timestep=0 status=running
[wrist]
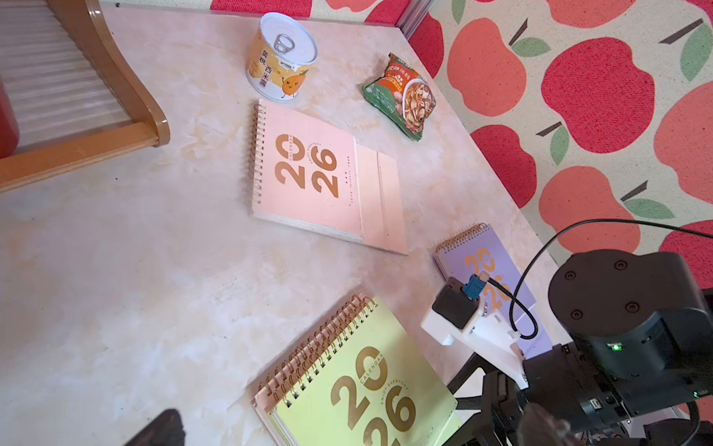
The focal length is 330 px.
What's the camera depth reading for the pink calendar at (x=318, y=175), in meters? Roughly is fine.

0.40

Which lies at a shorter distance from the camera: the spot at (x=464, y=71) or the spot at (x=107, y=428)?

spot at (x=107, y=428)

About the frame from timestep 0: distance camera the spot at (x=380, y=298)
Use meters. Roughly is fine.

0.35

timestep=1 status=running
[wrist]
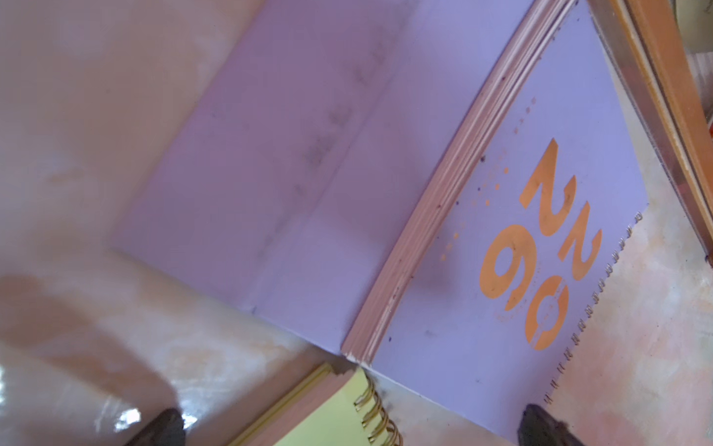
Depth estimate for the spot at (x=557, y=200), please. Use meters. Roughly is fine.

0.15

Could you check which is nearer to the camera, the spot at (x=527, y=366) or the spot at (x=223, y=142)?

spot at (x=223, y=142)

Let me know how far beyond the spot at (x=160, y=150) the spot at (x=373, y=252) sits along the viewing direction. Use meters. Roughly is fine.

0.03

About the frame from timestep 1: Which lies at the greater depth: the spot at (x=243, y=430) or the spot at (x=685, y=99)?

spot at (x=685, y=99)

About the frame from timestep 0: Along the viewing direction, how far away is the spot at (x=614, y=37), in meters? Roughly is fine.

0.56

